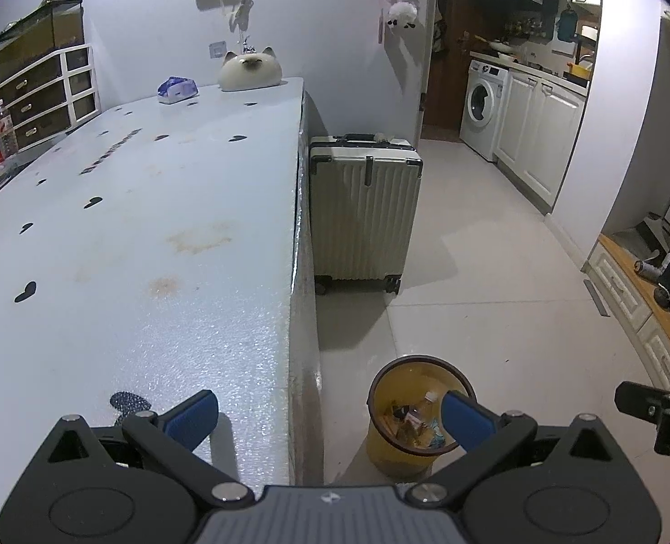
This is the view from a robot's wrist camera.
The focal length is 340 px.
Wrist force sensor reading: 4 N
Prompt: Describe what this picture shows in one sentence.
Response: A gripper with blue pads is in a home interior with a long white table, a bin holding some rubbish, an upright suitcase and a kitchen area in the background.

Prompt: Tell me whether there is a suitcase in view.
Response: Yes, a suitcase is standing on the floor beside the table.

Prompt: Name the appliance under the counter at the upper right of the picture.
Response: It is a white front-loading washing machine.

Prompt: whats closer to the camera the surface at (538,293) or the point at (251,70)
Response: The point at (251,70), it seems.

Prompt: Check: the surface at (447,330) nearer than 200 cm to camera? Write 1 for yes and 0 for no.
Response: 1

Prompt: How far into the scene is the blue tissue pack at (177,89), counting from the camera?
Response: Roughly 76.5 cm from the viewpoint.

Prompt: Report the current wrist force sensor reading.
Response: The wrist force sensor reads 4 N.

